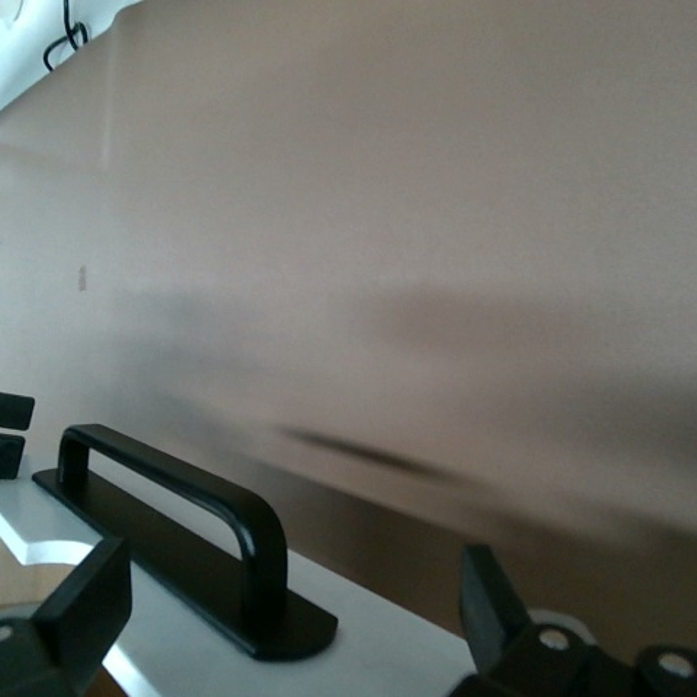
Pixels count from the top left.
Right now, the handle seen at (254, 523) is 2 cm from the gripper tips.
